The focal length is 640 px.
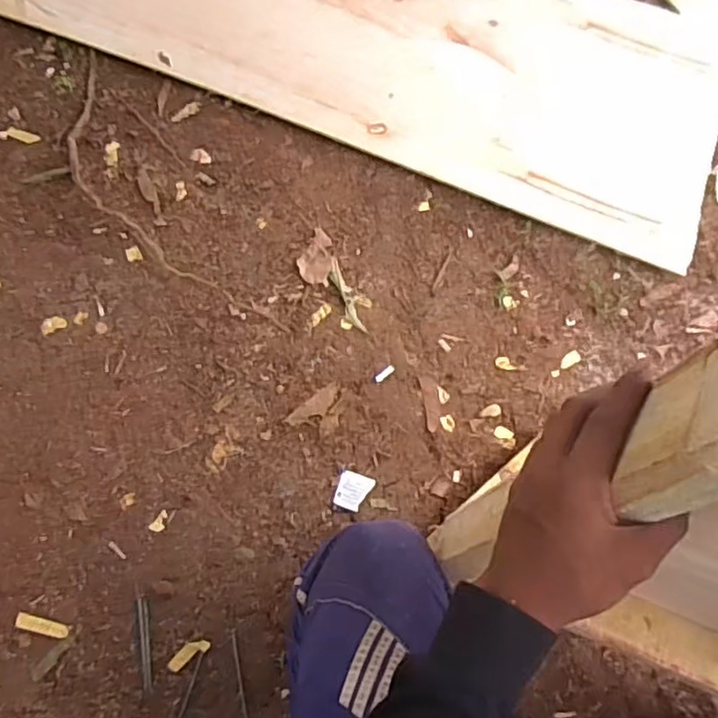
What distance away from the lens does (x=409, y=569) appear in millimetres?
611

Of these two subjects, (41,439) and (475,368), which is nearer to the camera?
(41,439)

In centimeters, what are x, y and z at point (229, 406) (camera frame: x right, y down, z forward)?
(-17.1, 6.4, 80.3)

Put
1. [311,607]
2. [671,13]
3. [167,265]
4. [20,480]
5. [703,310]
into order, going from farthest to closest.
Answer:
[671,13]
[703,310]
[167,265]
[20,480]
[311,607]

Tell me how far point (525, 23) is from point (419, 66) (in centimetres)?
20.8

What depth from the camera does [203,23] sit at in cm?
101.0

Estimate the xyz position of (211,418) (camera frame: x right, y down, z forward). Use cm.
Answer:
(-19.3, 7.8, 79.3)

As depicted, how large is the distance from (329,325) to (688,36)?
79.9 centimetres

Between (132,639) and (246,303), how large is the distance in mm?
437

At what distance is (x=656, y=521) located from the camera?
0.375 metres

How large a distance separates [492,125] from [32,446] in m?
0.792

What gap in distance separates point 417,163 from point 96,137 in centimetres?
47.0

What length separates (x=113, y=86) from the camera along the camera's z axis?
3.113ft

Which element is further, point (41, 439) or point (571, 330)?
point (571, 330)

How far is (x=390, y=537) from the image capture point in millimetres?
631

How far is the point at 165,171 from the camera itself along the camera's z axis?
0.906 meters

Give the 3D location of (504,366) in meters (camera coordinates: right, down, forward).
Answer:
(0.187, 0.014, 0.883)

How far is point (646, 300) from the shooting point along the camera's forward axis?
954 mm

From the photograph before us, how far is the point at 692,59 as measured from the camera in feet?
3.677

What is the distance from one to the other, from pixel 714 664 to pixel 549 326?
435mm

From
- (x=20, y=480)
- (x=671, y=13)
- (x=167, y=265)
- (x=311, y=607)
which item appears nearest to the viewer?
(x=311, y=607)

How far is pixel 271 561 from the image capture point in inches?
29.09

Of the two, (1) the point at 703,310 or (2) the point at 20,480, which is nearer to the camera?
(2) the point at 20,480
